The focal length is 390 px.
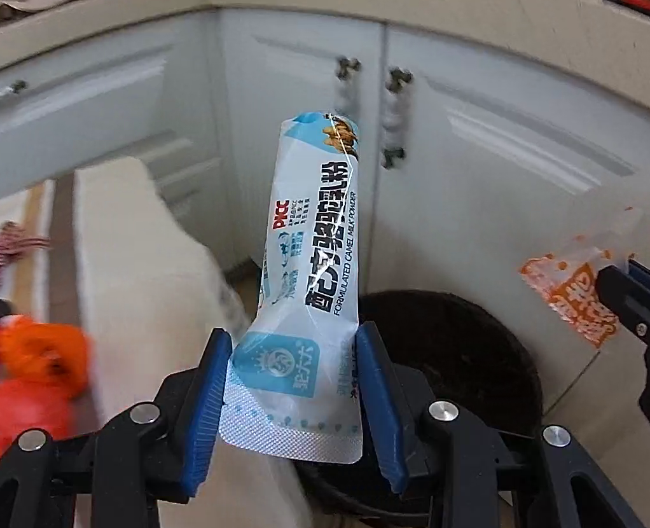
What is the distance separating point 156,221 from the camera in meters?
0.28

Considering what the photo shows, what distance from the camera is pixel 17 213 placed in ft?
0.96

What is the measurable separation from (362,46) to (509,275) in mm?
304

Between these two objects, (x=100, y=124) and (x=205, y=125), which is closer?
(x=100, y=124)

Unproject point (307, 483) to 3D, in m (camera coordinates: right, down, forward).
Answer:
(-0.012, 0.195, 0.306)

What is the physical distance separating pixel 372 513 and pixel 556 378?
260mm

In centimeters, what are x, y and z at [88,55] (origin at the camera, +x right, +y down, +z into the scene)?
(-37.8, -33.7, 47.9)

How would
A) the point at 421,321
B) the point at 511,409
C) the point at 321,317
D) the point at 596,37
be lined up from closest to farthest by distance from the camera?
1. the point at 321,317
2. the point at 596,37
3. the point at 511,409
4. the point at 421,321

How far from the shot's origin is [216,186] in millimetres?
816

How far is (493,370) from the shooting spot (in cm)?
41.9

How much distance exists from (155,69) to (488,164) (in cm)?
56.7

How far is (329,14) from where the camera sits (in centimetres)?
40.0

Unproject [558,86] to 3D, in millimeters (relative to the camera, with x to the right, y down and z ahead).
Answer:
(196, -140, 255)

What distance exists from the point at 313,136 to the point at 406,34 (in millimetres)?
279

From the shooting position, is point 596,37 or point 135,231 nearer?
point 596,37

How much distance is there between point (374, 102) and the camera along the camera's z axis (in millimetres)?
425

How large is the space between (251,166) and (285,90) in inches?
9.16

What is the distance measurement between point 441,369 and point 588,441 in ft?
0.74

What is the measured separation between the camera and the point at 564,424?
0.39 metres

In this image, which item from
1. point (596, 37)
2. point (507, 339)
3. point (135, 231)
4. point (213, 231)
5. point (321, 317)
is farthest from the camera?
point (213, 231)

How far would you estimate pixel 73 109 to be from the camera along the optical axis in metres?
0.52

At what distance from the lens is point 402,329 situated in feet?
1.56

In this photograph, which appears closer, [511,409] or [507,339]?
[511,409]
